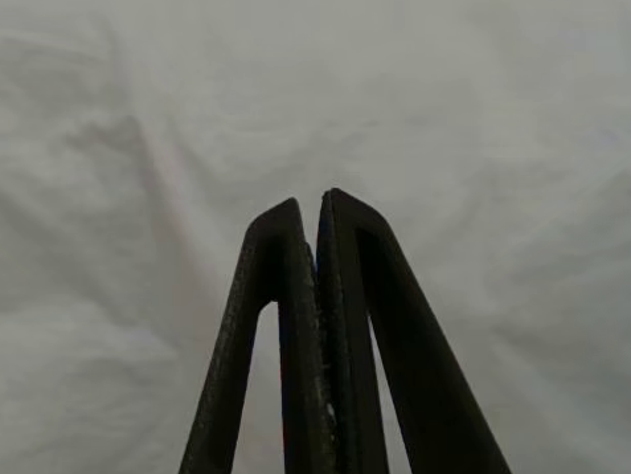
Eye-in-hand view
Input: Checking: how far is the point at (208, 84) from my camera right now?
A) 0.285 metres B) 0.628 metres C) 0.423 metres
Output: C
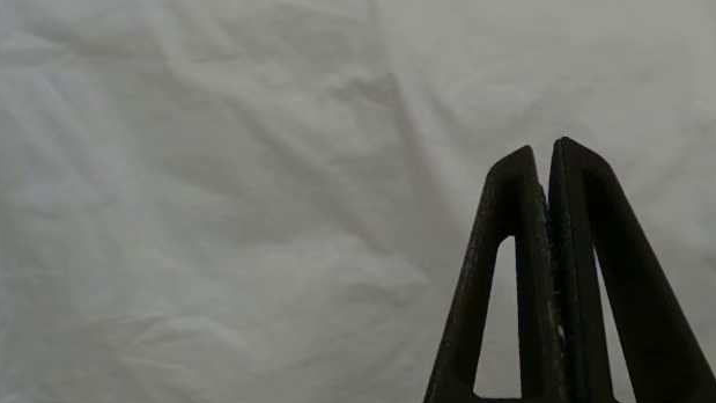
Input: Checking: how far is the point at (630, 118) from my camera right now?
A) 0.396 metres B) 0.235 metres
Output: A
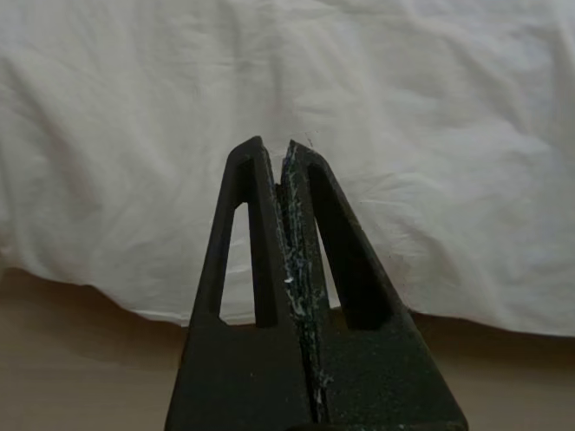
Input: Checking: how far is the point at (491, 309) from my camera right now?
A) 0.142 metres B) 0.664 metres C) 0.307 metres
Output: B
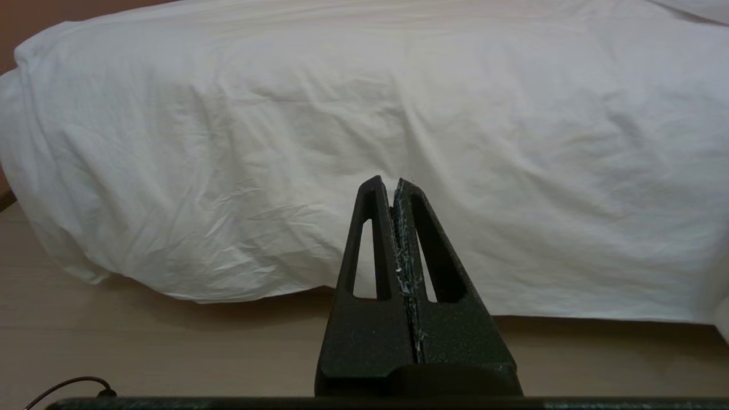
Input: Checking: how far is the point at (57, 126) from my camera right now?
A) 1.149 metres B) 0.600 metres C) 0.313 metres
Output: B
